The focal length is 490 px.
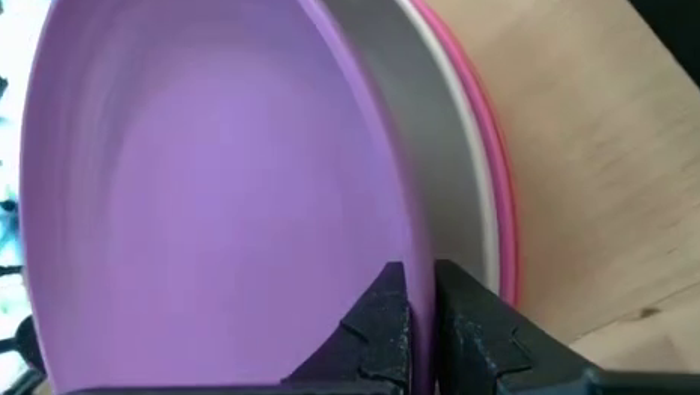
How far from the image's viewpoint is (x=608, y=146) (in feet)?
0.46

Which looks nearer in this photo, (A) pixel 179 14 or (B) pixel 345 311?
(B) pixel 345 311

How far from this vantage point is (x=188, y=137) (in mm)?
164

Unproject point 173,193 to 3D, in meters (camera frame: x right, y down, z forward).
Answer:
(-0.061, -0.001, 0.171)

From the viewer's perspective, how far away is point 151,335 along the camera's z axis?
0.18m

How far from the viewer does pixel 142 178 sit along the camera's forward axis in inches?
7.08

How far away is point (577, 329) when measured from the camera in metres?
0.14

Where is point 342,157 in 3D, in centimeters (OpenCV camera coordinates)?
(-0.2, -1.0, 12.2)

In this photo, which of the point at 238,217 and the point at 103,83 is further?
the point at 103,83

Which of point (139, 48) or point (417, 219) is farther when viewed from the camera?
point (139, 48)

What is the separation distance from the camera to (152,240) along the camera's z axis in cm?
17.9

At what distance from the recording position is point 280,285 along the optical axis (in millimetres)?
145

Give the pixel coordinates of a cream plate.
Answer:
(419,107)

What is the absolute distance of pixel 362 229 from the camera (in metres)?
0.12

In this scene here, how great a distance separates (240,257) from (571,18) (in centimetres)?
12.5

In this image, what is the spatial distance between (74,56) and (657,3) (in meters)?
0.18

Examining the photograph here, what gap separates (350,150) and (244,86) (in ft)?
0.15

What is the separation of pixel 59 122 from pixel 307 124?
0.11 m

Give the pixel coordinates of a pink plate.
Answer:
[505,216]
